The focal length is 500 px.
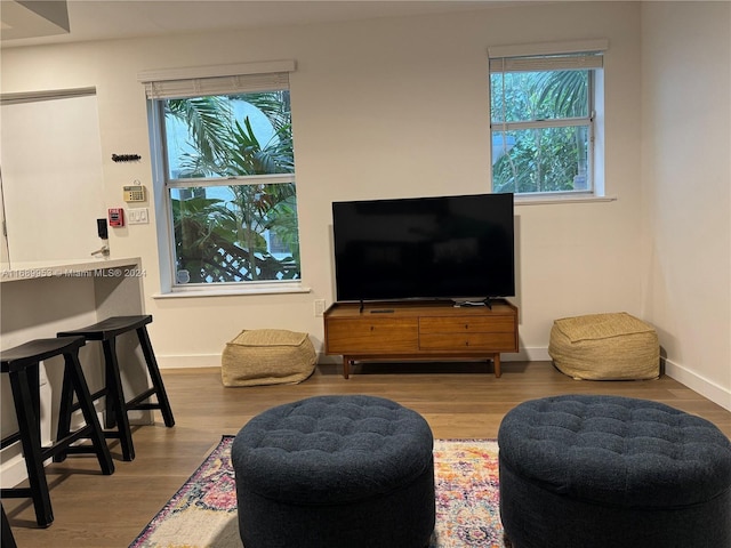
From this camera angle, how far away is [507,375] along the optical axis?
3.41 meters

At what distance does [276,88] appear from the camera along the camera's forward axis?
12.3ft

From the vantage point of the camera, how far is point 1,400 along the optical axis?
204 centimetres

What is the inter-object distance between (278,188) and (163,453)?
2238 mm

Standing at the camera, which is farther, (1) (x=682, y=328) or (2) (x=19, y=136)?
(2) (x=19, y=136)

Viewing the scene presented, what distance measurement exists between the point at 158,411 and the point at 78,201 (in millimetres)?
2036

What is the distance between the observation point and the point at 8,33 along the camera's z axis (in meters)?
2.65

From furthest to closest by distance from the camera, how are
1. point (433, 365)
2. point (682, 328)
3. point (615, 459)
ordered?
1. point (433, 365)
2. point (682, 328)
3. point (615, 459)

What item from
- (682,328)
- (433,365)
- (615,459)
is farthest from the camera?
(433,365)

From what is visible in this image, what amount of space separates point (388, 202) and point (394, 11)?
4.50ft

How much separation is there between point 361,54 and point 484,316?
6.94 ft

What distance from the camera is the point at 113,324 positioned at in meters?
2.43

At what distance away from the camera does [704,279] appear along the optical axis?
111 inches

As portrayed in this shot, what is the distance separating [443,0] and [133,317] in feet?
9.34

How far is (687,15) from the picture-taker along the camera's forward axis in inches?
114

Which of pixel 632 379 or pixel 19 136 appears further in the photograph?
pixel 19 136

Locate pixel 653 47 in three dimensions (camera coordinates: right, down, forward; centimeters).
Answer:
(192, -151, 330)

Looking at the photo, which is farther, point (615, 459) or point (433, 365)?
point (433, 365)

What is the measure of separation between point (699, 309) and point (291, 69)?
3141 millimetres

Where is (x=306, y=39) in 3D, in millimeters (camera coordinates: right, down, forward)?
(-438, -1746, 3684)

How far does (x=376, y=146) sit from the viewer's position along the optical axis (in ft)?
12.2

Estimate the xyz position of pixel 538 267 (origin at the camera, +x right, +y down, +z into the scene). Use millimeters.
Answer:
(1287, -47, 3682)

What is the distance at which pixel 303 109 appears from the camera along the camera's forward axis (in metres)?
3.73
